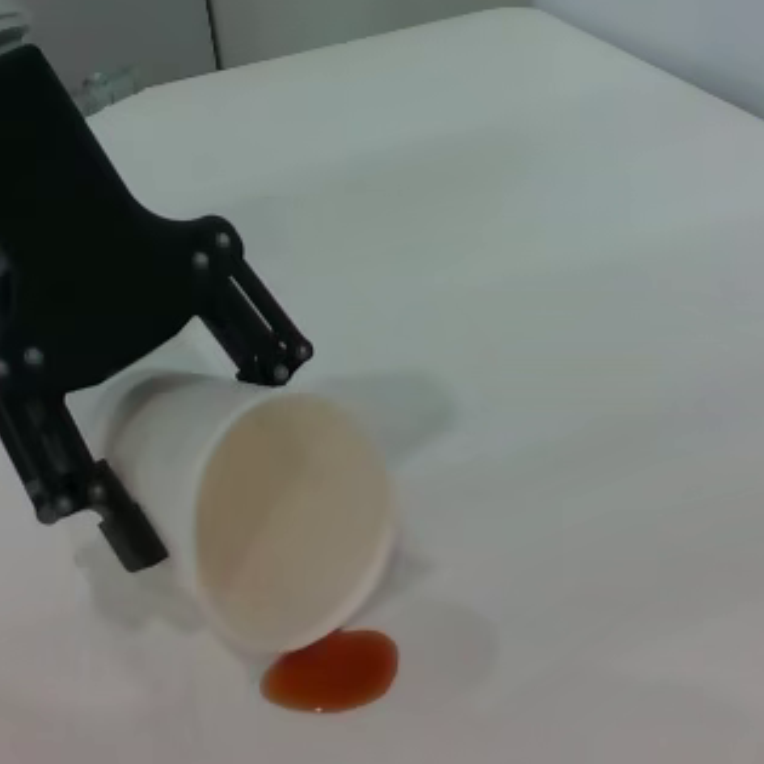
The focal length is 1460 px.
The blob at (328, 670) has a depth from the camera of 16.5 inches.
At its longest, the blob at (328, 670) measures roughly 1.4 inches.
